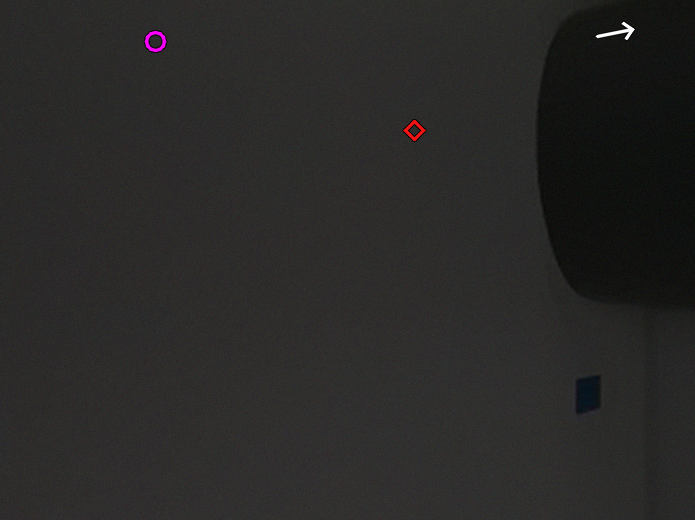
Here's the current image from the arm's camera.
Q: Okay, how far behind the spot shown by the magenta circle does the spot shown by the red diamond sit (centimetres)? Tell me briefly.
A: The gap is 12 cm.
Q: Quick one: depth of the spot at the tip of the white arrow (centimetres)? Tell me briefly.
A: Close to 47 cm.
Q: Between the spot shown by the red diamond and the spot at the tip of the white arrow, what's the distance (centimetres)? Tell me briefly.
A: About 15 cm, straight-line.
